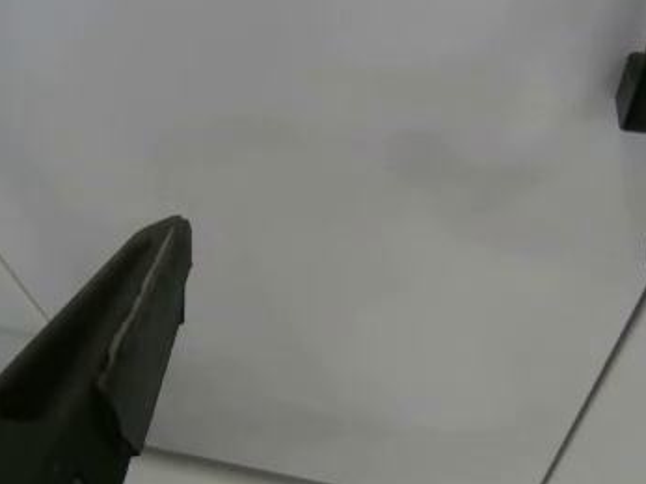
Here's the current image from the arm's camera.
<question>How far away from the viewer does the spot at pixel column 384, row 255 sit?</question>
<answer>31.0 cm</answer>
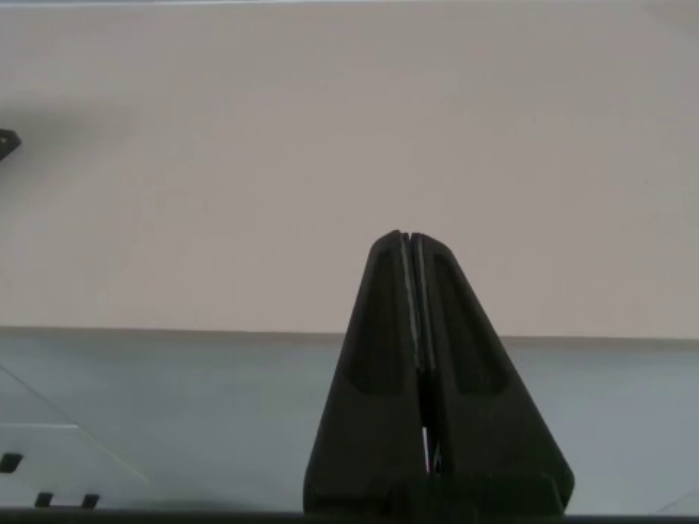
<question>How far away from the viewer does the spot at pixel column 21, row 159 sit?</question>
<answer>51.0 cm</answer>
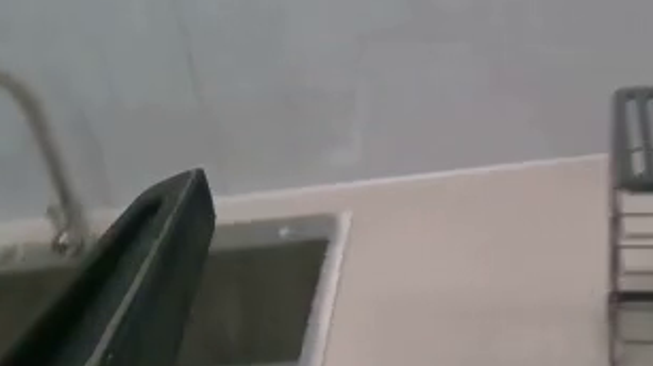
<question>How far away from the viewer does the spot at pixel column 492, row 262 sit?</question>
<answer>76.2 cm</answer>
